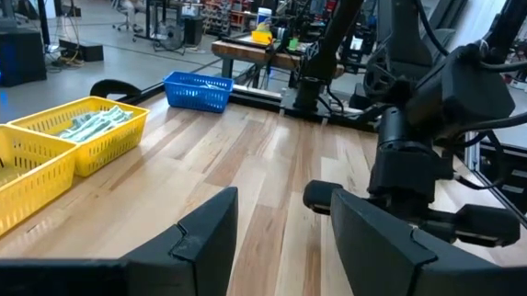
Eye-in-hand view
[request] Please find the distance between the yellow bin located at x=20, y=161 and the gripper's fingertips. Answer in a sentence.
[reply] Distance from the claw tips to the yellow bin located at x=20, y=161 is estimated at 40.1 centimetres.
